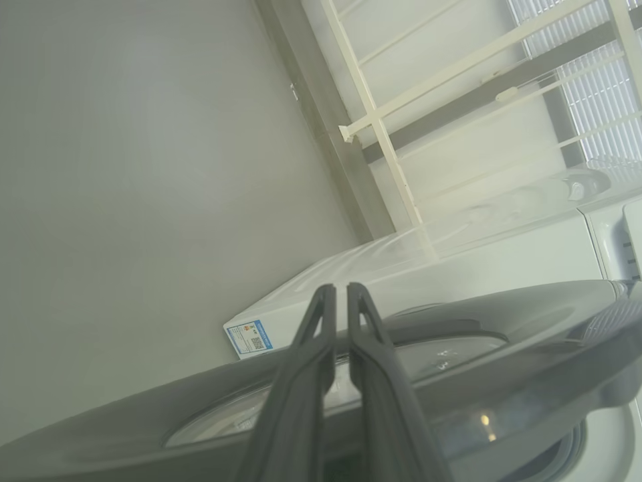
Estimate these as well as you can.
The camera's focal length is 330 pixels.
**Question:** What's the distance from my viewpoint to the surface at (301, 214) (centimetres)? Answer in JSON.
**Answer:** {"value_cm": 119.4}

**Question:** Camera-to-surface at (638, 69) range (centimetres)? Answer in JSON.
**Answer:** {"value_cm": 89.7}

**Question:** Distance of the surface at (490, 112) from the lens (centimetres)? Answer in JSON.
**Answer:** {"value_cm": 114.1}

**Question:** Give the depth of the surface at (360, 24) relative to the camera. Report lengths in centimetres. Answer in JSON.
**Answer:** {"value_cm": 118.8}

**Question:** How far are the surface at (301, 214) and the surface at (360, 24) from each other (centimetres)? Answer in JSON.
**Answer:** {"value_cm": 71.8}

